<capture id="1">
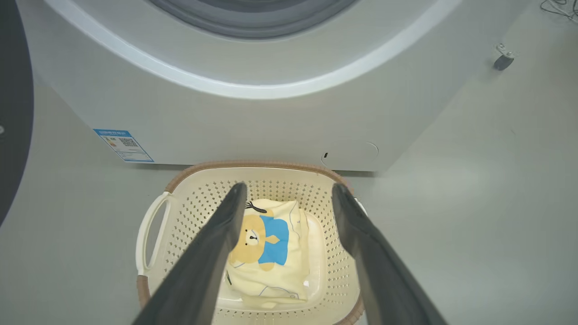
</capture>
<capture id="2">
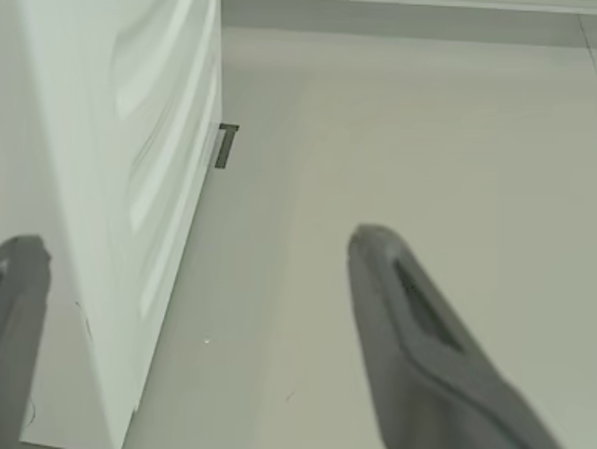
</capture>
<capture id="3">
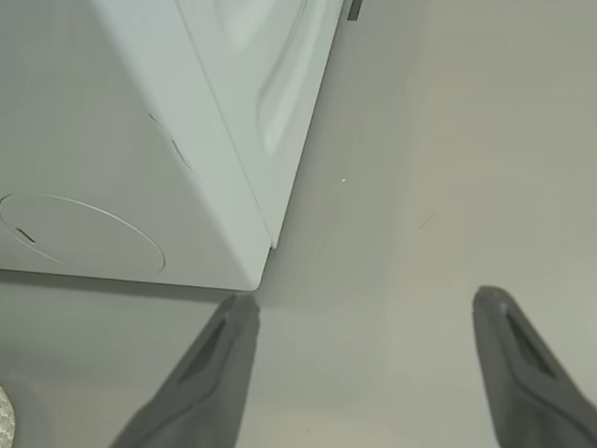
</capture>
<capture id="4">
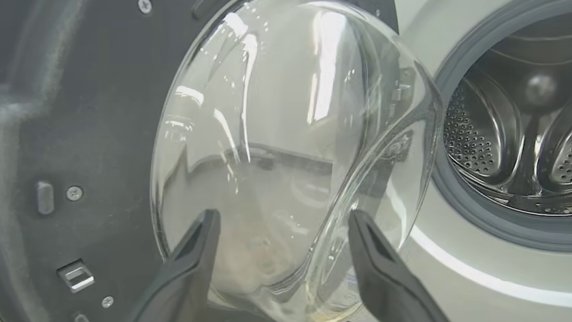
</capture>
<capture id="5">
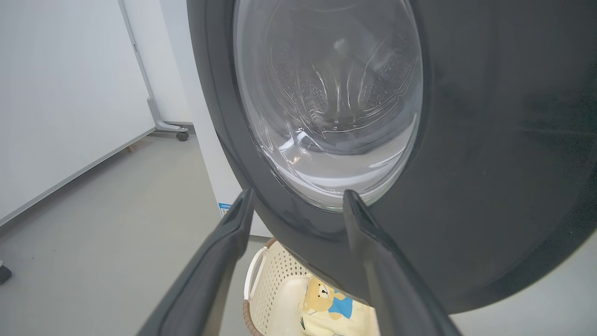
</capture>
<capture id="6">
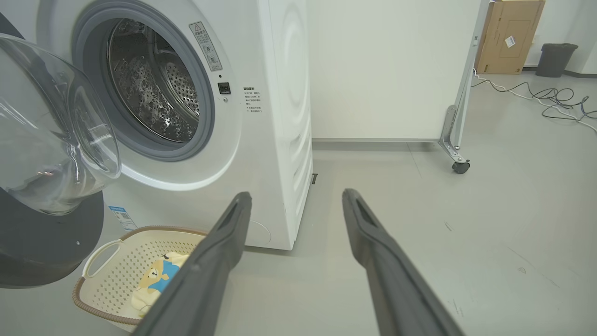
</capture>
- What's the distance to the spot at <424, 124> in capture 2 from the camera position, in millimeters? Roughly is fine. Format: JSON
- {"answer_mm": 901}
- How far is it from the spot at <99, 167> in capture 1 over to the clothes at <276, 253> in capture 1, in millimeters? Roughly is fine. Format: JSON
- {"answer_mm": 458}
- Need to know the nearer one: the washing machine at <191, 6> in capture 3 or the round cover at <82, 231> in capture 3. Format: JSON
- {"answer": "washing machine"}
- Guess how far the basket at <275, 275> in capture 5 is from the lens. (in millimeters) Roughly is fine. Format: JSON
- {"answer_mm": 516}
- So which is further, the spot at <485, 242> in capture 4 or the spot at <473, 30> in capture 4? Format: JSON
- {"answer": "spot at <485, 242> in capture 4"}
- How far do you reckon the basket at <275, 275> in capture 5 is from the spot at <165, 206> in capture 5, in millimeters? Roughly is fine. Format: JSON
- {"answer_mm": 521}
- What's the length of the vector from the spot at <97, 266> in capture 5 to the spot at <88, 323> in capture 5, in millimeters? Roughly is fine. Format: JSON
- {"answer_mm": 169}
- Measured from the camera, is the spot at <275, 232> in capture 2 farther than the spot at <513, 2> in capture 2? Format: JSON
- {"answer": false}
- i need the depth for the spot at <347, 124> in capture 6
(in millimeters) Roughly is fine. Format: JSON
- {"answer_mm": 1099}
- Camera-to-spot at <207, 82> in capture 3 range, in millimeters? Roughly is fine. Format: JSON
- {"answer_mm": 304}
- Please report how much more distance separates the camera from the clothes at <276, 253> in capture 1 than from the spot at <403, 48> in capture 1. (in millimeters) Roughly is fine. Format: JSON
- {"answer_mm": 80}
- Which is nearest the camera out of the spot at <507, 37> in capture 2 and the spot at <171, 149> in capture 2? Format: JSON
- {"answer": "spot at <171, 149> in capture 2"}
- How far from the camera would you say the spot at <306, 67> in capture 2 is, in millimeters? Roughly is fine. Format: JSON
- {"answer_mm": 983}
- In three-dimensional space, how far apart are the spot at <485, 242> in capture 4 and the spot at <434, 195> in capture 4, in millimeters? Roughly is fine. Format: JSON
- {"answer_mm": 103}
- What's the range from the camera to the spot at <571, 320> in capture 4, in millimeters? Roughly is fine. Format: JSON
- {"answer_mm": 454}
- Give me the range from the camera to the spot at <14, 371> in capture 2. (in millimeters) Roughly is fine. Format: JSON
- {"answer_mm": 91}
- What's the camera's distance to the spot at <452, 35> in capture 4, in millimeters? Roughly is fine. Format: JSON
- {"answer_mm": 429}
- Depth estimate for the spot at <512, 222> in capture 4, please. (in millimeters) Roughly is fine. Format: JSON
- {"answer_mm": 477}
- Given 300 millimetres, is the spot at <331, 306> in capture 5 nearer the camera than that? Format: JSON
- {"answer": false}
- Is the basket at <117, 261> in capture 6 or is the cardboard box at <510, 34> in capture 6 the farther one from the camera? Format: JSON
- {"answer": "cardboard box"}
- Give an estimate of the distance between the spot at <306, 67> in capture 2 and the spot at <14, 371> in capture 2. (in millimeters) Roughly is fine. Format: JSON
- {"answer_mm": 920}
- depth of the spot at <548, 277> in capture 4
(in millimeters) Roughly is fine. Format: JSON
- {"answer_mm": 470}
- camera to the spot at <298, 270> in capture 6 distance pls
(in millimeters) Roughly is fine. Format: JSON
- {"answer_mm": 631}
